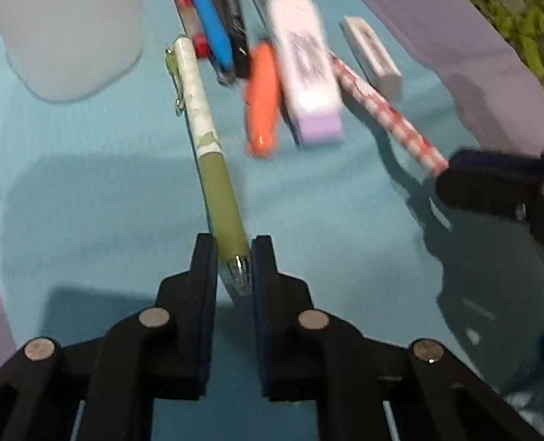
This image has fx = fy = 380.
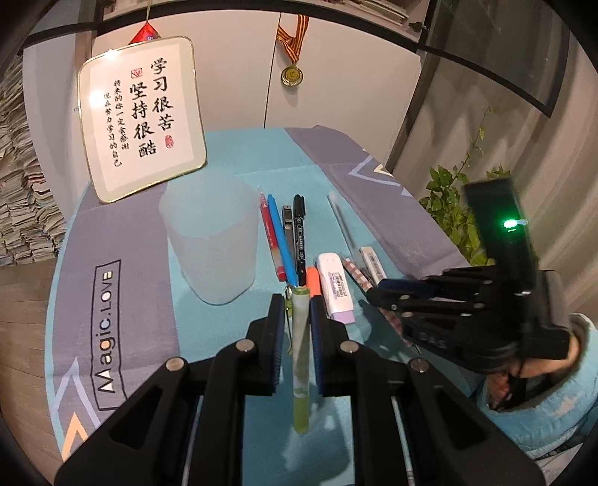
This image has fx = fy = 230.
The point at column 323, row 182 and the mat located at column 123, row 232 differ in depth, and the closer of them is the mat located at column 123, row 232.
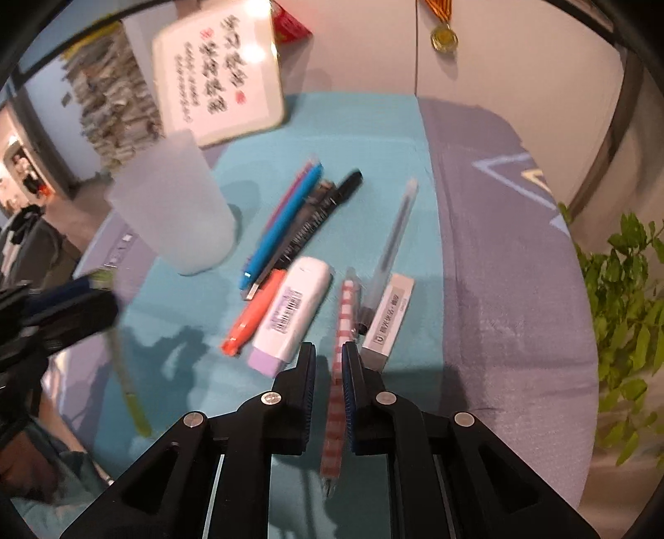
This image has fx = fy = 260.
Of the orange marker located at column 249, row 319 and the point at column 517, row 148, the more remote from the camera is the point at column 517, row 148.
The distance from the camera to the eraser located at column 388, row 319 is 0.144 metres.
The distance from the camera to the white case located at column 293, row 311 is 0.145 metres.
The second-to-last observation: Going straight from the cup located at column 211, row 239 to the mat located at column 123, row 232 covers 0.194 metres.
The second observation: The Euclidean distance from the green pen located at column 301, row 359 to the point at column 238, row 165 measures 0.325 metres.
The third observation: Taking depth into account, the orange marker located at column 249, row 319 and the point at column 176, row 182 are 0.100 metres apart.
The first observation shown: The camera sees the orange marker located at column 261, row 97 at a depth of 0.162 metres.
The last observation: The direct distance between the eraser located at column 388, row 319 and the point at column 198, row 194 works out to 0.147 metres.
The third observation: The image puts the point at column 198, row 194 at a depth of 0.148 metres.
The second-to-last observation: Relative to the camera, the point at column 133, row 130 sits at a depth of 0.237 metres.
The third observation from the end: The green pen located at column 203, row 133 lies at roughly 0.150 metres from the camera.
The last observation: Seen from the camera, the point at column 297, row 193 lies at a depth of 0.207 metres.
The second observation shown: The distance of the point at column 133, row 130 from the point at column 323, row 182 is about 0.312 metres.
